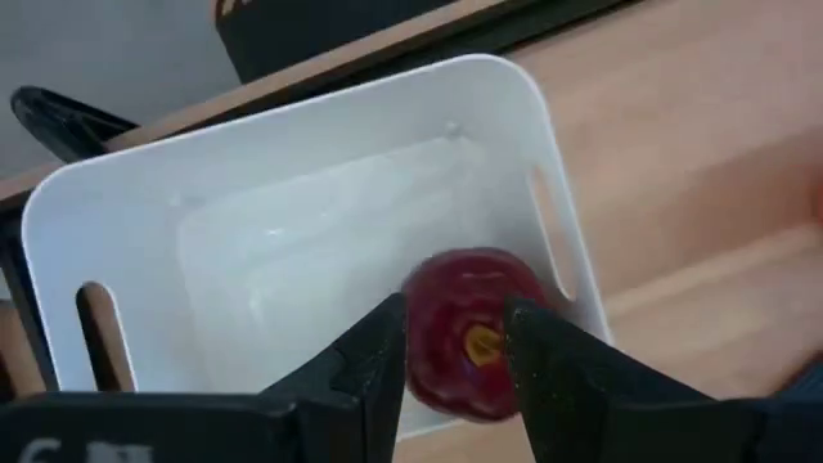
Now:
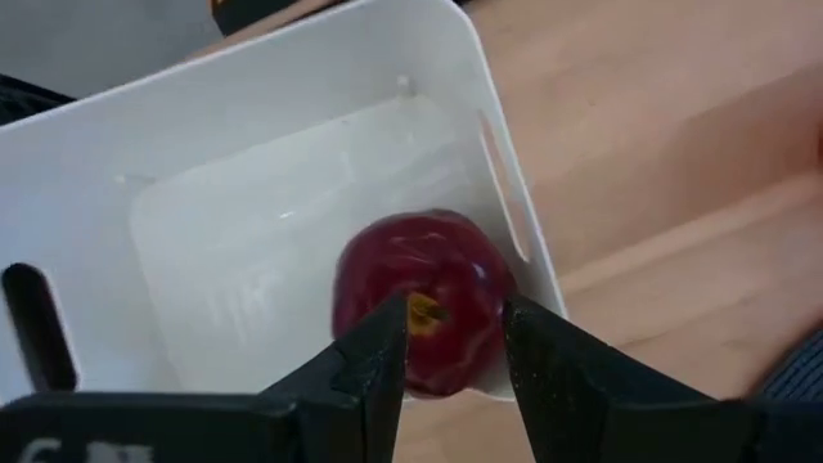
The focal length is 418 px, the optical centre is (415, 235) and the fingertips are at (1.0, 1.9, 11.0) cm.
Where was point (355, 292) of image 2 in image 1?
[421, 321]
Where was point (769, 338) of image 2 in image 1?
[771, 372]
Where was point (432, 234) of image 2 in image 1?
[495, 273]
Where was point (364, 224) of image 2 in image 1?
[399, 247]
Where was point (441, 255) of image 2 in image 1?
[502, 292]
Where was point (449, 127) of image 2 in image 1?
[493, 167]
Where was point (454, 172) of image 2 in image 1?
[492, 204]
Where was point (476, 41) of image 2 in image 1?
[541, 103]
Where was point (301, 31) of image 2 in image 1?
[364, 92]
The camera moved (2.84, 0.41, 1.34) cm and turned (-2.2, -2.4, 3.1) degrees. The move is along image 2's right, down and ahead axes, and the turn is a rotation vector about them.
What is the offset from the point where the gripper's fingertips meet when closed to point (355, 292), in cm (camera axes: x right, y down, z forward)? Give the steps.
Same point in image 1: (421, 321)
Lens distortion: small
With the camera's turn undone = (421, 321) rotated by (2.2, 2.4, -3.1) degrees = (443, 304)
Shift in x = 443 - 355 = 88 px
Pixels from centre = 443 - 415 = 28 px
Depth = (focal length * move right - pixels from centre * move ahead) / shift = (418 * 2.84 - 28 * 1.34) / 88 = (1187.12 - 37.52) / 88 = 1149.6 / 88 = 13.1 cm
Right of the camera = (x - centre x) * depth / focal length = (355 - 415) * 13.1 / 418 = -1.9 cm
Down from the camera = (y - centre y) * depth / focal length = (292 - 235) * 13.1 / 418 = 1.8 cm
Offset = (right, down, depth) - fingertips = (-1.9, 1.8, 13.1) - (1.0, 1.9, 11.0) = (-2.9, -0.1, 2.1) cm
Between the fingers? no
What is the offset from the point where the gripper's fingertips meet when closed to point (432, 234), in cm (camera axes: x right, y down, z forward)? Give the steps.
Same point in image 1: (495, 273)
Lens distortion: small
With the camera's turn undone = (495, 273) rotated by (2.2, 2.4, -3.1) degrees = (515, 252)
Shift in x = 515 - 432 = 83 px
Pixels from centre = 515 - 415 = 100 px
Depth = (focal length * move right - pixels from centre * move ahead) / shift = (418 * 2.84 - 100 * 1.34) / 83 = (1187.12 - 134) / 83 = 1053.12 / 83 = 12.7 cm
Right of the camera = (x - centre x) * depth / focal length = (432 - 415) * 12.7 / 418 = 0.5 cm
Down from the camera = (y - centre y) * depth / focal length = (234 - 235) * 12.7 / 418 = 0.0 cm
Offset = (right, down, depth) - fingertips = (0.5, 0.0, 12.7) - (1.0, 1.9, 11.0) = (-0.5, -1.9, 1.7) cm
Between the fingers? no
